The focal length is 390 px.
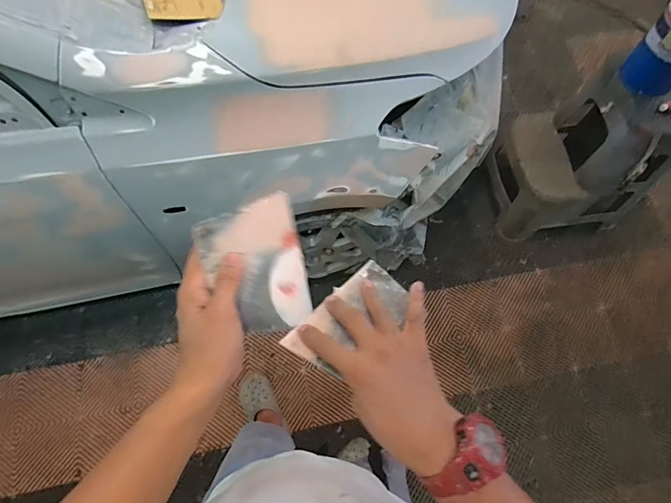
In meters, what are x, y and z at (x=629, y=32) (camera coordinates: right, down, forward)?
(1.510, -1.122, 1.956)

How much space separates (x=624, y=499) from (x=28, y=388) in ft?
7.088

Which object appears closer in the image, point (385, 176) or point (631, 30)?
point (385, 176)

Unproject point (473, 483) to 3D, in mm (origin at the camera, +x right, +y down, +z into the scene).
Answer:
(116, 195, 316)

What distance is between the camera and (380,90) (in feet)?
2.829

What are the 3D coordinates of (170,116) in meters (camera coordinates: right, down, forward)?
(-0.316, -0.259, 0.788)

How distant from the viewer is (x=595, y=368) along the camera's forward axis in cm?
142.3

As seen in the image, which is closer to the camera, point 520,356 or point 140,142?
point 140,142

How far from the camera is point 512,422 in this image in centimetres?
135.1

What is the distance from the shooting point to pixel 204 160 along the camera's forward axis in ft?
2.779

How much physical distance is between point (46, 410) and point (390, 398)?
1.609 meters

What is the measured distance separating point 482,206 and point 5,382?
6.325 feet

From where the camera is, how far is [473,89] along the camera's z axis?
1.142 metres

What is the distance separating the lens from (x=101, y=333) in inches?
64.88

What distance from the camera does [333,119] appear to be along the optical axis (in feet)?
2.798

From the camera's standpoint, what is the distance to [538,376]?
1.421 metres

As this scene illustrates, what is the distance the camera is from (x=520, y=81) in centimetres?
197.2

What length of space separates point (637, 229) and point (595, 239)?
157 millimetres

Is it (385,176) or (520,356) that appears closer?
(385,176)

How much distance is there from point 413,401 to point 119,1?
873mm

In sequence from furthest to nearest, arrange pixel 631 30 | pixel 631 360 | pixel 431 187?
pixel 631 30, pixel 631 360, pixel 431 187

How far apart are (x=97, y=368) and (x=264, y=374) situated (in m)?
0.641

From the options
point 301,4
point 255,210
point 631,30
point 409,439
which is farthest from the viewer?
point 631,30
